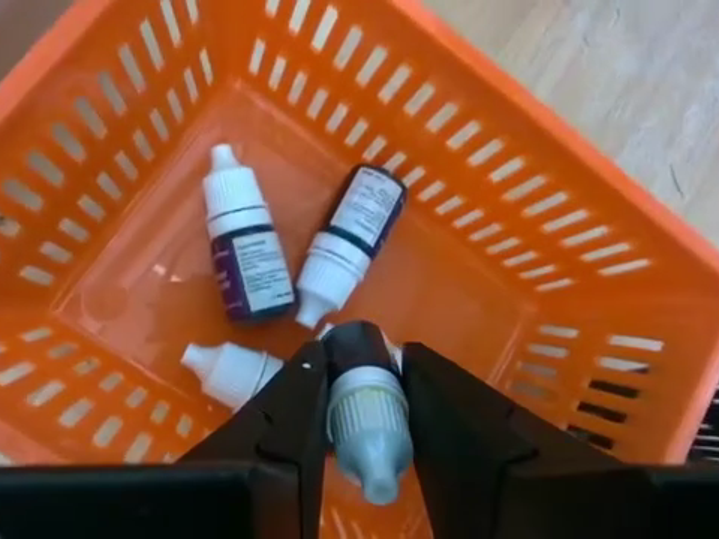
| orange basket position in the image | (104,104) |
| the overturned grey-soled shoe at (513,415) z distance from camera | Not in frame. |
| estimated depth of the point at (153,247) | 14 cm. |
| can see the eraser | No. |
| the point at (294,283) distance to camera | 15 cm. |
